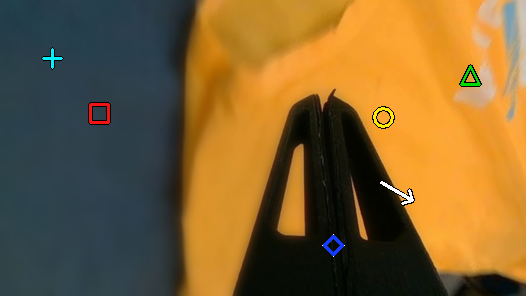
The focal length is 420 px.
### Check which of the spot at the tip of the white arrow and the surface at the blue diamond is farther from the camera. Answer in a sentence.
The spot at the tip of the white arrow, it's more distant.

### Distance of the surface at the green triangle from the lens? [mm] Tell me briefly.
Estimated at 258 millimeters.

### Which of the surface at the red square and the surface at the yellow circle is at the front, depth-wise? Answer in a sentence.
It looks like the surface at the red square is nearer.

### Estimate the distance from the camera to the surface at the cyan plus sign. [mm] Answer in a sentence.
Its depth is about 154 millimeters.

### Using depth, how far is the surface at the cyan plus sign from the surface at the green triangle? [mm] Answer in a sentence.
They're about 235 millimeters apart.

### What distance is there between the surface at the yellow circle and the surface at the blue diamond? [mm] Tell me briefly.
Around 161 millimeters, point to point.

